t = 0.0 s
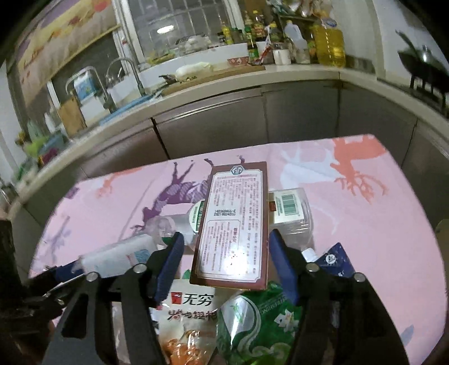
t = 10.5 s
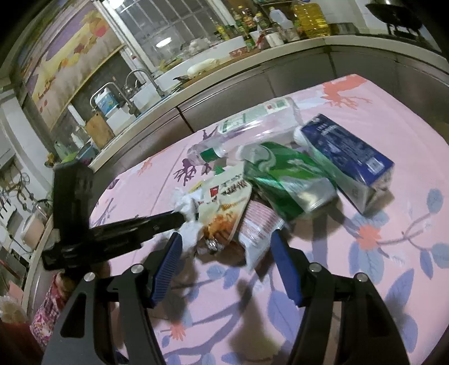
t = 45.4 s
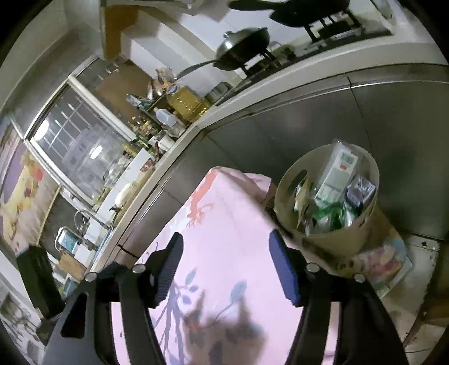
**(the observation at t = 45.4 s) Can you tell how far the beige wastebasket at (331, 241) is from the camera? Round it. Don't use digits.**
Twenty-two centimetres.

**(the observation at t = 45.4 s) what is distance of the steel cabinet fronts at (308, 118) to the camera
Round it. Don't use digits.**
Forty-one centimetres.

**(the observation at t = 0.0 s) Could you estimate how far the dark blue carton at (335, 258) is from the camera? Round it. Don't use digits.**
Twelve centimetres.

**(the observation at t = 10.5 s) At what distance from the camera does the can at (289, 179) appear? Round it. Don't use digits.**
Thirteen centimetres.

